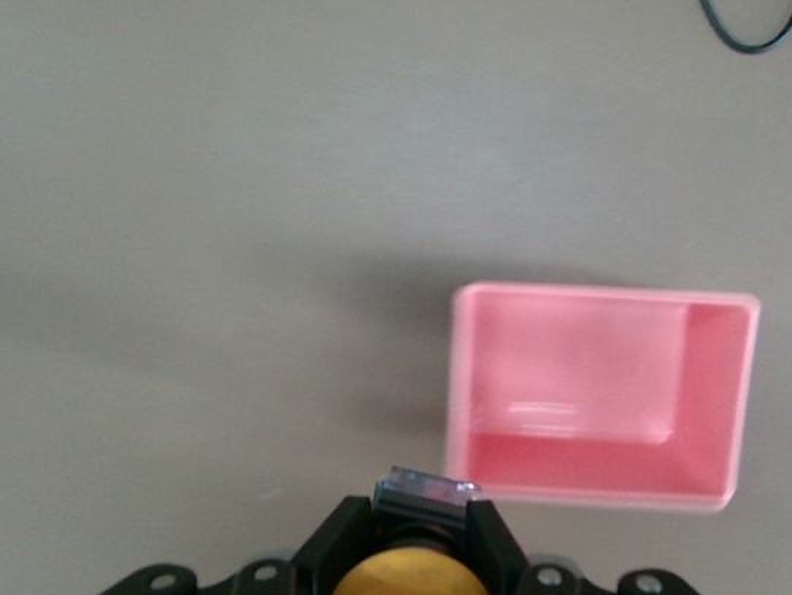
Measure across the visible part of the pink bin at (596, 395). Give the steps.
Physical span ≈ 15.0 cm
Edge pixels: (451, 389), (744, 403)
Apparent span = √((744 - 451)² + (403 - 389)²) = 293 px
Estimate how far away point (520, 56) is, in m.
0.32
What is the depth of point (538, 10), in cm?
31.6
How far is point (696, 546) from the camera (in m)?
0.37
